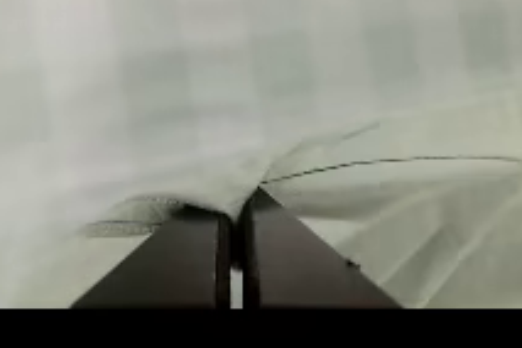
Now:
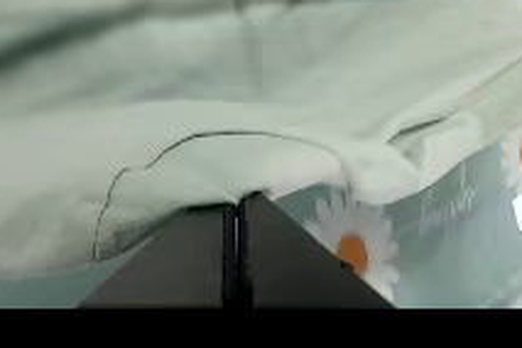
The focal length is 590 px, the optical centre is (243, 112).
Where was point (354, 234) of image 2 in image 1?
out of view
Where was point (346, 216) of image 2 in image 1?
out of view
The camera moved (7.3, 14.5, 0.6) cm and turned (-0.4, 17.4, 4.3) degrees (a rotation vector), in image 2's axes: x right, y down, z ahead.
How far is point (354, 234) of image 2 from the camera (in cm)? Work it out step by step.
Match in image 1: out of view, so can't triangulate
Estimated depth ≈ 48.9 cm
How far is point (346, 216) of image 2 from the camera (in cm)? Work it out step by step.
Match in image 1: out of view, so can't triangulate
Estimated depth ≈ 48.7 cm
